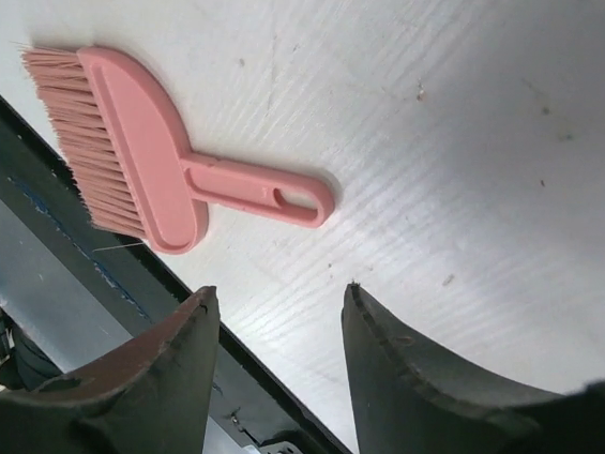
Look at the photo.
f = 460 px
What's the distance from my viewpoint to point [551, 205], in centimeters?
Answer: 14.2 centimetres
If I'm looking through this camera, how far away is point [603, 183], in centimeters?
Answer: 13.1 centimetres
how far point [124, 259] from point [551, 205]
Report lengths in centimeters.
Answer: 30.6 centimetres
From the camera, how far is point [124, 259], in centimeters?
Answer: 35.7 centimetres
Which is the far one, point [451, 12] or point [268, 134]?
Answer: point [268, 134]
how far is point [405, 354] from point [603, 183] in real life
Report lengths in centimeters.
Answer: 8.5 centimetres
